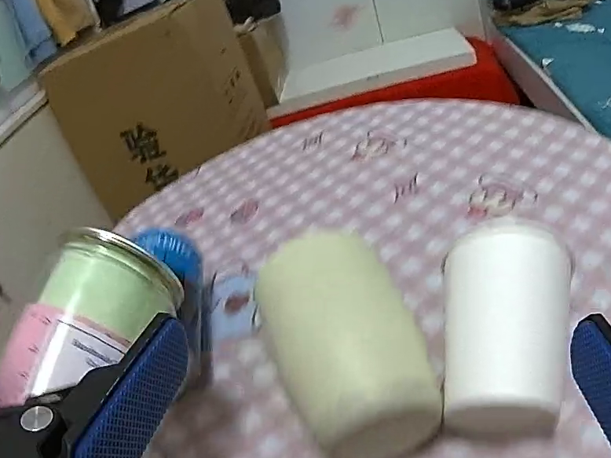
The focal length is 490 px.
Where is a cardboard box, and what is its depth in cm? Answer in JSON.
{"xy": [261, 35], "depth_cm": 144.5}
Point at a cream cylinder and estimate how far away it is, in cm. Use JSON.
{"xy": [339, 326], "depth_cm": 20.8}
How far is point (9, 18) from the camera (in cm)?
98.1
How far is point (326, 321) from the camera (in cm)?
21.2
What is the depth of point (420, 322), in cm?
28.3
